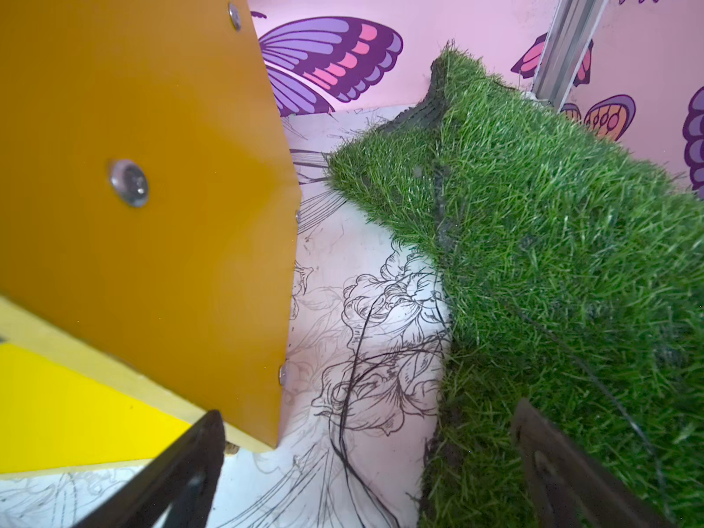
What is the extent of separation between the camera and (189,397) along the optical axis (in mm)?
97

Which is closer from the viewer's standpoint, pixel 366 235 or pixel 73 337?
pixel 73 337

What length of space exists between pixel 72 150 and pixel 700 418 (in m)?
0.209

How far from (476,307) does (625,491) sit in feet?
0.360

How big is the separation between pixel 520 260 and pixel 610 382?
6.3cm

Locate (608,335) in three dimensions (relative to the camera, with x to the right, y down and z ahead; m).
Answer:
(0.116, 0.030, 0.128)

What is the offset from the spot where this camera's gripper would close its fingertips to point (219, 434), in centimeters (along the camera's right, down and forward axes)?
(-4.5, 0.1, 0.1)

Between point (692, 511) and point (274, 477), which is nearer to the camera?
point (692, 511)

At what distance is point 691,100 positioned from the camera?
0.237 meters

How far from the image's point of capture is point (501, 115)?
191 millimetres

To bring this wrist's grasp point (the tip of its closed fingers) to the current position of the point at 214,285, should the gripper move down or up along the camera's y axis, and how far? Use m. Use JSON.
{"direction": "up", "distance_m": 0.041}

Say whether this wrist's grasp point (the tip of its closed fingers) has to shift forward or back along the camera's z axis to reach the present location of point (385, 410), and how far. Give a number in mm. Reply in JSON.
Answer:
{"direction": "forward", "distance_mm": 72}

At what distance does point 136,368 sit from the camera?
7.8 cm

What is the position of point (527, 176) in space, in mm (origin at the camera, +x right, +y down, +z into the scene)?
(100, -47, 162)

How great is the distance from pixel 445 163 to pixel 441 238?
49 mm

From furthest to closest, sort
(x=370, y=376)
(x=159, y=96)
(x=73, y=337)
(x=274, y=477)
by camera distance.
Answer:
(x=370, y=376)
(x=274, y=477)
(x=159, y=96)
(x=73, y=337)

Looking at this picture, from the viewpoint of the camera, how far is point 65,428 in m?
0.172

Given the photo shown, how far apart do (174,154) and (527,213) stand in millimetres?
163

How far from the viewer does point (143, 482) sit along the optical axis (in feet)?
0.232

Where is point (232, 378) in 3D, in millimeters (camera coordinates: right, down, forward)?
(-48, 43, 124)

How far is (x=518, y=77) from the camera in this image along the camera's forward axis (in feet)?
1.264

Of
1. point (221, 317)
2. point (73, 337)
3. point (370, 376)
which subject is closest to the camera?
point (73, 337)

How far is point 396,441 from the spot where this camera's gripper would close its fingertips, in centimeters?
7.7

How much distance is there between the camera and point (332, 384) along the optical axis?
0.179 meters

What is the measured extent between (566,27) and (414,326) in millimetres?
396

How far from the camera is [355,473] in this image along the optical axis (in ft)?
0.497
